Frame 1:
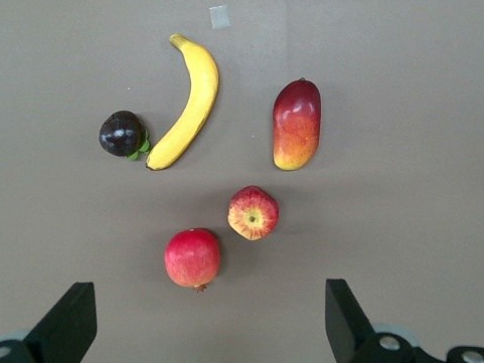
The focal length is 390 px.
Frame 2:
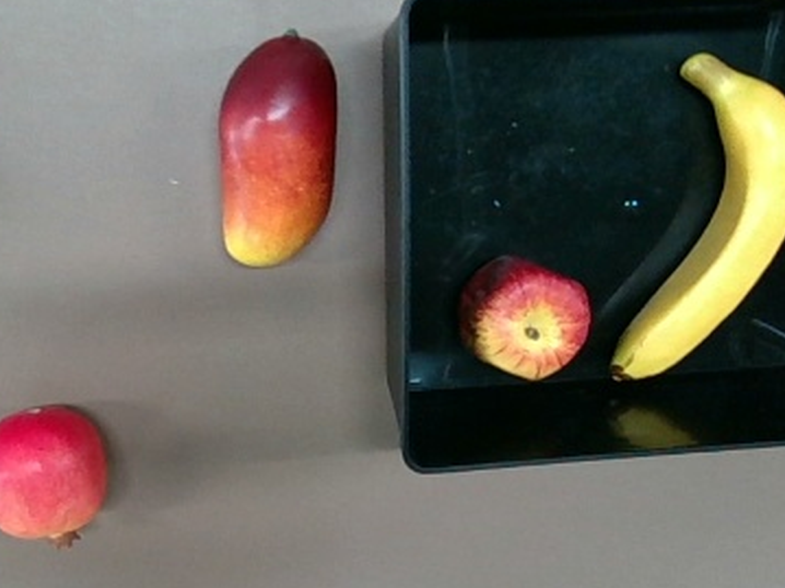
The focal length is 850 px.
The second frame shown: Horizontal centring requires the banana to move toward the left.
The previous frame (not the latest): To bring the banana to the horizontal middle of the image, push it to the right.
